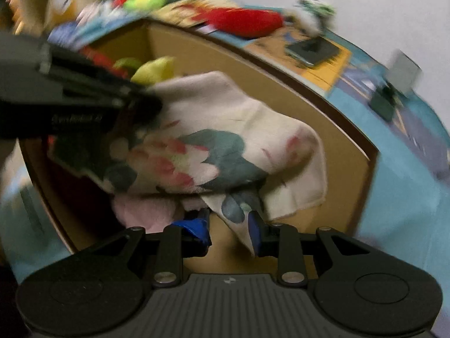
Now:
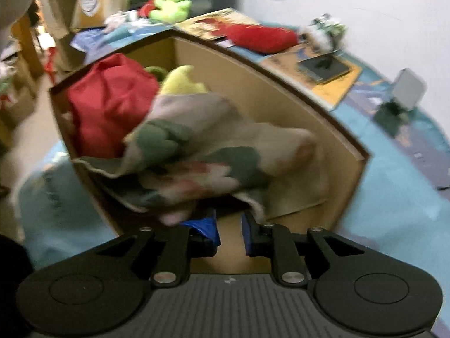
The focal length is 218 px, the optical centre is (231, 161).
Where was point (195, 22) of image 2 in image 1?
[172, 8]
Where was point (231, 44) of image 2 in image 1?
[212, 29]
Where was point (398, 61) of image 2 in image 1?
[389, 43]
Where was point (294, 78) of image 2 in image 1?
[281, 63]
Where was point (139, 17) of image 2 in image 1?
[113, 8]
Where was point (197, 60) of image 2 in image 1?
[175, 49]
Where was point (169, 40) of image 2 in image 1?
[142, 30]
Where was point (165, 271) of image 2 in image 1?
on the gripper
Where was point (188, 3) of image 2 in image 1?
out of view
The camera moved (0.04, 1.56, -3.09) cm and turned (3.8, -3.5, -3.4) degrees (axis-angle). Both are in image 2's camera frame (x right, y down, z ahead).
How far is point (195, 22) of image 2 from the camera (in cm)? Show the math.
Match in image 1: (172, 8)
Lens distortion: too large to triangulate
Estimated depth ≈ 49.8 cm
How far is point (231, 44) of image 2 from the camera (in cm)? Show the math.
Match in image 1: (212, 29)
Lens distortion: too large to triangulate
Estimated depth ≈ 47.7 cm
